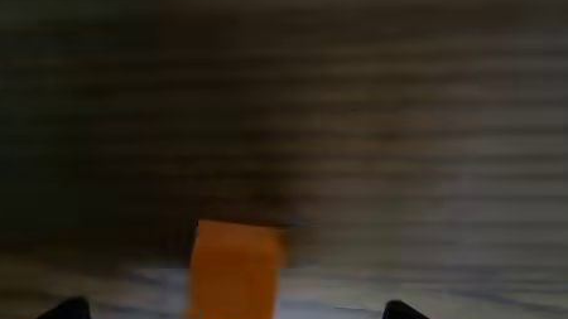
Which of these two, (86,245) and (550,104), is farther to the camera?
(550,104)

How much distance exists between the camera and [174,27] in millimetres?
140

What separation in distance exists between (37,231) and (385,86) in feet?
0.45

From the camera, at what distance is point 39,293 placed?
0.14 meters

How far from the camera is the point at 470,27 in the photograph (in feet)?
0.52

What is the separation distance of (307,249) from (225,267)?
0.134ft

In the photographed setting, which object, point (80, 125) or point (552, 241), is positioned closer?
point (80, 125)

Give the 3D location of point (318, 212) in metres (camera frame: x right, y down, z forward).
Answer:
(0.012, 0.020, 0.153)

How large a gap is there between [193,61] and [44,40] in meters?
0.05

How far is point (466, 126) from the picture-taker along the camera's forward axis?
16.1 cm

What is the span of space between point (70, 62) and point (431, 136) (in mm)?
133

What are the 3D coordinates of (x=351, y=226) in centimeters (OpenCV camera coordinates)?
(2.5, 2.5, 15.6)

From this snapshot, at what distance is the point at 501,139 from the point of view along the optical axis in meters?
0.16

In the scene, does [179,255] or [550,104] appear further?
[550,104]

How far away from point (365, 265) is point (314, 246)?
21 mm

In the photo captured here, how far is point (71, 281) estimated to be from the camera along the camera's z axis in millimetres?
140

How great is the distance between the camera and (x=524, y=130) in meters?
0.17

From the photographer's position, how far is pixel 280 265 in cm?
15.2

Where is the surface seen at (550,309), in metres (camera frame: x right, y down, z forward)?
(0.103, 0.059, 0.171)

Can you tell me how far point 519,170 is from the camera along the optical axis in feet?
0.54

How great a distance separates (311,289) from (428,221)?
51mm
